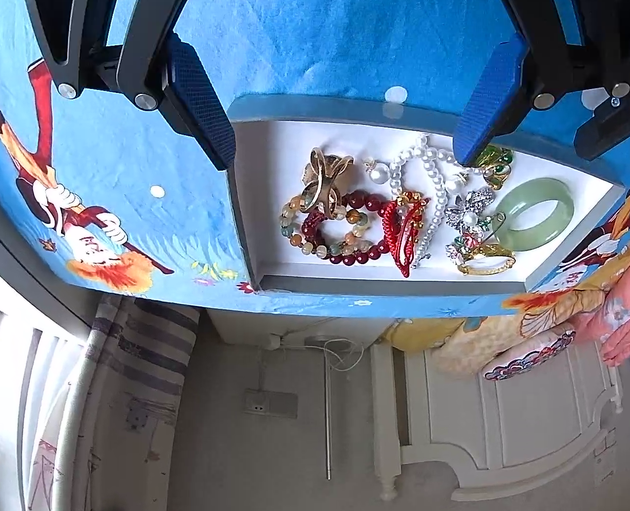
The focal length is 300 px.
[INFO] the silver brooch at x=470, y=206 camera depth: 0.204 m
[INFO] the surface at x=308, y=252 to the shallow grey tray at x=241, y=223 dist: 0.062 m
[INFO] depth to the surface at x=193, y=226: 0.250 m
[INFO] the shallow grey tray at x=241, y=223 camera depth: 0.204 m
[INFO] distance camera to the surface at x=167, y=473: 0.607 m
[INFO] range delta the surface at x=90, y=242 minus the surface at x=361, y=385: -0.736 m
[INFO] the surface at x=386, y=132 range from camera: 0.166 m
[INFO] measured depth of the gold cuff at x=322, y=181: 0.167 m
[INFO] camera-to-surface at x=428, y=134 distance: 0.161 m
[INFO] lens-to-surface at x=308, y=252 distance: 0.241 m
